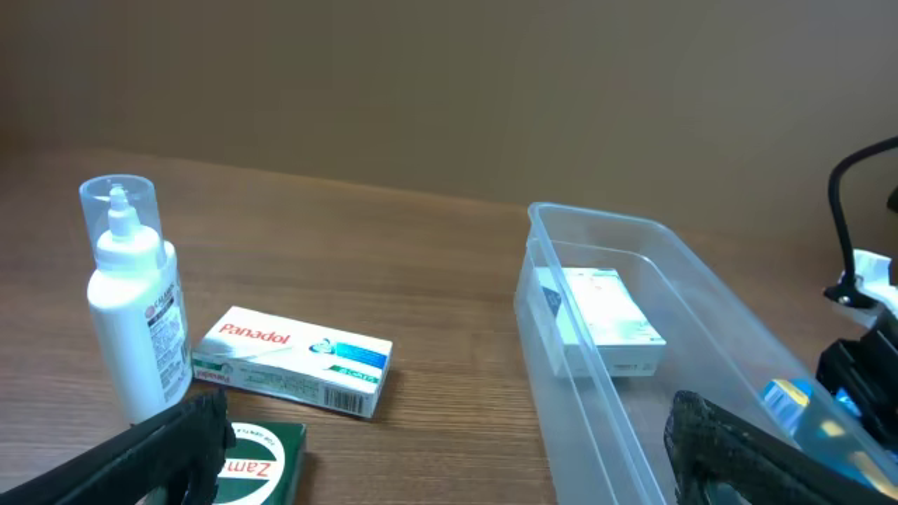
1. how far is the hand from the Panadol box at pixel [295, 361] at the finger tips
No need to be exact. Say it as you would aloud.
twenty-two centimetres
2. Q: Based on the wrist camera image, which vertical direction must the end effector shift to point directly at the green Zam box at pixel [258, 460]?
down
3. you're the gripper. is the bottle at pixel [132, 316] less than 9.6 centimetres from your fingertips? (yes/no)
no
4. Is the green Zam box at pixel [258, 460] left or right of the gripper, and by how much? No need to be exact. Say it as you would aloud.
ten centimetres to the left
5. Along the tool's pointing axis, how far past the tip is the green Zam box at pixel [258, 460]? No need to be exact. Say it as you would aloud.
nine centimetres
